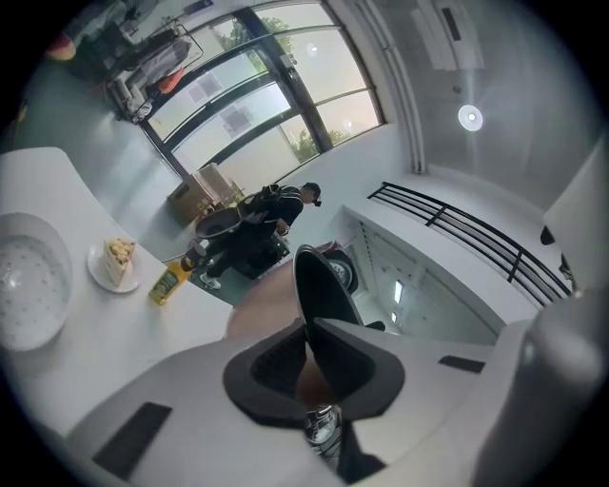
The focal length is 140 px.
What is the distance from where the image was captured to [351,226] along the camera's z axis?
3.58m

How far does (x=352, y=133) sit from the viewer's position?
101.54 inches

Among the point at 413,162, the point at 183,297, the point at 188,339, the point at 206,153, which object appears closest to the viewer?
the point at 188,339

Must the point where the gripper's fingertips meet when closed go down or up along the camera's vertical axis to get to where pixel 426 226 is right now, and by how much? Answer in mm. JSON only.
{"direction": "up", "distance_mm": 355}

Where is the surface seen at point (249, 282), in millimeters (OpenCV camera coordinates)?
(-980, 607, 2312)

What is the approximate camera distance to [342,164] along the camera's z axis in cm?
266.6

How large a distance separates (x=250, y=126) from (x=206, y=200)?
152.9 cm

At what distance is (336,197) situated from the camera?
300.7 centimetres

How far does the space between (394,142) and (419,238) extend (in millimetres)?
2635

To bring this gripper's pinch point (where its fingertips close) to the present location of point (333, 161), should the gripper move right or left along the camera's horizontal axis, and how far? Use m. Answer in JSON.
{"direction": "right", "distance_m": 0.512}

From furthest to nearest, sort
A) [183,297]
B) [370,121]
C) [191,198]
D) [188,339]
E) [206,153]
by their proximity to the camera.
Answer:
[370,121]
[206,153]
[191,198]
[183,297]
[188,339]

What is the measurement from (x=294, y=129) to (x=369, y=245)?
334.2 cm

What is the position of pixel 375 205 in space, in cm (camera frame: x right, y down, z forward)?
(135.8, -81.3, 265.8)

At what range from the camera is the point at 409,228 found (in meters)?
1.96

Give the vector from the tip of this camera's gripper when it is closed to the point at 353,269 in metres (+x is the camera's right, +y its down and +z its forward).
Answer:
(0.127, 0.015, 0.297)

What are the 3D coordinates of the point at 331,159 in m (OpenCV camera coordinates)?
(0.478, -1.726, 2.561)

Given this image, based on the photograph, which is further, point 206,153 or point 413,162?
point 413,162

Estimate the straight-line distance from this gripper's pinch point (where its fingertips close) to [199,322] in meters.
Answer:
0.44

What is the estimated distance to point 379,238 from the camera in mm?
3044

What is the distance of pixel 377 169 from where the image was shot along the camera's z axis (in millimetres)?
2956

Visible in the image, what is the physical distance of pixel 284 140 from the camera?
7.486 ft

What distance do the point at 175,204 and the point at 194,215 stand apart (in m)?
0.30

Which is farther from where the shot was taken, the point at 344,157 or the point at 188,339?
the point at 344,157

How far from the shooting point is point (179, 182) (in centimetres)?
180.5

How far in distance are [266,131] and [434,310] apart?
477.4cm

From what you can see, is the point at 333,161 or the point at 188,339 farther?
the point at 333,161

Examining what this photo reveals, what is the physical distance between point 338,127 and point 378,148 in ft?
3.39
